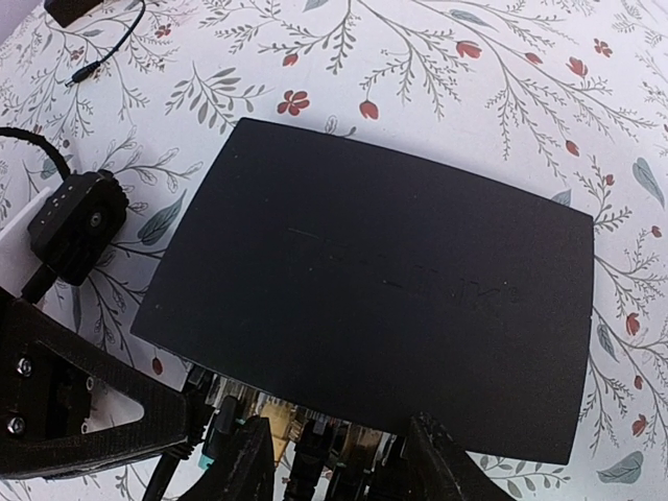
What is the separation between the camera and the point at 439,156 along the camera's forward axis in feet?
0.53

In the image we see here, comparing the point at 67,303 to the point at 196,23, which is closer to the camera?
the point at 67,303

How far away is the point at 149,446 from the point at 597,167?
0.761 feet

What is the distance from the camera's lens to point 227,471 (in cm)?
6.4

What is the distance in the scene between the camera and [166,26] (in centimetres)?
19.8

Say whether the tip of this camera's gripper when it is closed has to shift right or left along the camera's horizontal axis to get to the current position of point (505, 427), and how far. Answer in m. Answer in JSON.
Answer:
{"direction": "right", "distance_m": 0.056}

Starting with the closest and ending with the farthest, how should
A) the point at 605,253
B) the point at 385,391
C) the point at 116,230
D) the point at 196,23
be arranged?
1. the point at 385,391
2. the point at 605,253
3. the point at 116,230
4. the point at 196,23

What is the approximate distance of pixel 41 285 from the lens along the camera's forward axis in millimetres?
127

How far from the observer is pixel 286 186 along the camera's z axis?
0.14 metres

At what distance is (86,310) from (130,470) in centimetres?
8.9

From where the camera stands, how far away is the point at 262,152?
14.2 centimetres

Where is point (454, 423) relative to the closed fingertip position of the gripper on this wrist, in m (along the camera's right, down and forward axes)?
(0.037, 0.004, 0.008)

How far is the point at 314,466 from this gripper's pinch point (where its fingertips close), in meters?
0.02

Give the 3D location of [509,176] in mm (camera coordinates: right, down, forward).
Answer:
(84, -34, 155)

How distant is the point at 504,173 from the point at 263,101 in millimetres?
128

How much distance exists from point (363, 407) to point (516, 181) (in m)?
0.12

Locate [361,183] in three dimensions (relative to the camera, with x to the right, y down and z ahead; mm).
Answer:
(10, -25, 136)

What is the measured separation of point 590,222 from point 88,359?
203 millimetres

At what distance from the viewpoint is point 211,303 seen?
0.387 feet

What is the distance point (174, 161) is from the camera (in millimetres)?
172

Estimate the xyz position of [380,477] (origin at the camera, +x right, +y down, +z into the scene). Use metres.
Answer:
(0.015, 0.075, 0.100)

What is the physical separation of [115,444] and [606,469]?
215 millimetres

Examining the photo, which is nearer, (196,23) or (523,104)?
(523,104)

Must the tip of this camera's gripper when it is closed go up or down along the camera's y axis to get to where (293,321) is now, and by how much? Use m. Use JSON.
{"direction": "up", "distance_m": 0.028}

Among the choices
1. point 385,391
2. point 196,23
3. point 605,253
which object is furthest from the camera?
point 196,23

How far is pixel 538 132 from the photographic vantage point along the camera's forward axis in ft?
0.52

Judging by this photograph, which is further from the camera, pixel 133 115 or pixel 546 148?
pixel 133 115
